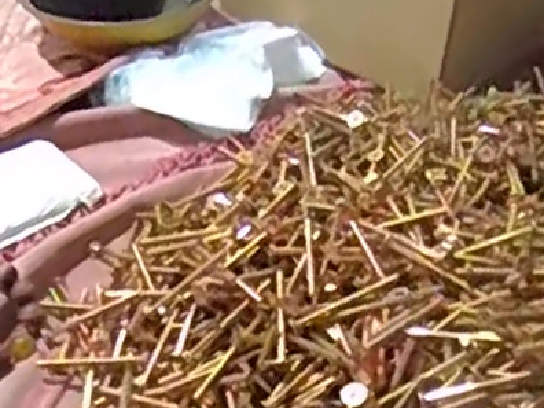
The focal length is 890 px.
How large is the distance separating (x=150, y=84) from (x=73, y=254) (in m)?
0.206

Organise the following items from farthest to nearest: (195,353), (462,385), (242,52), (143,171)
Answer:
(242,52)
(143,171)
(195,353)
(462,385)

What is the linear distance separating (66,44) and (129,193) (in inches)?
8.63

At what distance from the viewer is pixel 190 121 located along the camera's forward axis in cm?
78.3

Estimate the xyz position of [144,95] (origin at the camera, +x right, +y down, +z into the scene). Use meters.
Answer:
(-0.112, -0.095, 0.783)

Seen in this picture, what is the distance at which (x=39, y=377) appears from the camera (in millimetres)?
556

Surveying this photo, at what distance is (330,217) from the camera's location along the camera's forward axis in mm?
585

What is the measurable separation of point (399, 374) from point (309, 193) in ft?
0.490

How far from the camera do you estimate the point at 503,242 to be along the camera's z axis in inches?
21.32

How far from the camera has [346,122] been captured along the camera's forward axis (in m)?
0.688

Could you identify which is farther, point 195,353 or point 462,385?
point 195,353

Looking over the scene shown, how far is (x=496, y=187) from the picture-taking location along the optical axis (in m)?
0.659

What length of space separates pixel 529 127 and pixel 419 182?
5.51 inches

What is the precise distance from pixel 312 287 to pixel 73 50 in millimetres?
402

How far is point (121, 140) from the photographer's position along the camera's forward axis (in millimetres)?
770

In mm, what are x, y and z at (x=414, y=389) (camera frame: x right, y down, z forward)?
(78, 102, 495)

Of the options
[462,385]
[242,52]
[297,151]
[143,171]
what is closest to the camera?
[462,385]

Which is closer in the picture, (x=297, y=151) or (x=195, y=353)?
(x=195, y=353)

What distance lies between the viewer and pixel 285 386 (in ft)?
1.715

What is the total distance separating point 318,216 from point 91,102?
28.5 centimetres

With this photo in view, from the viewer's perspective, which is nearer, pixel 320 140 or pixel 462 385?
pixel 462 385

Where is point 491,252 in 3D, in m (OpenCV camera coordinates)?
(0.131, 0.029, 0.540)

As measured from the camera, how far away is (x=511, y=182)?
666 mm
